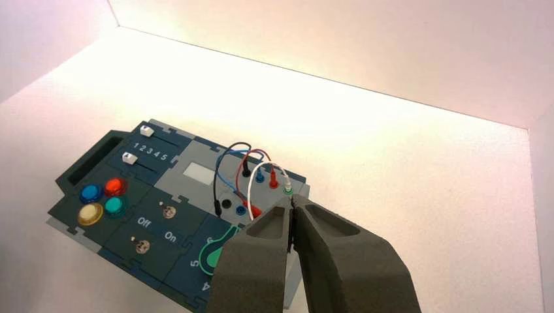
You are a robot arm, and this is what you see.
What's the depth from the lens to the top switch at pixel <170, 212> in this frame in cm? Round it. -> 38 centimeters
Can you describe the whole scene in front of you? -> A dark grey activity board with coloured buttons, switches, dials and plugged-in wires lies on a pale, brightly lit surface. The dark jaws of my gripper reach in from the bottom of the view, over the right side of the board. The rest of the surface is empty, with plain pale walls around it.
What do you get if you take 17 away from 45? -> Taking 17 away from 45 leaves 28.
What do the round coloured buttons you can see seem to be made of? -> Shiny plastic
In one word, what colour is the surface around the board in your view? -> White
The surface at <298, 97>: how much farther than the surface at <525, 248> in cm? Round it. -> 23 centimeters
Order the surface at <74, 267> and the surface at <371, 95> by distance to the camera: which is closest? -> the surface at <74, 267>
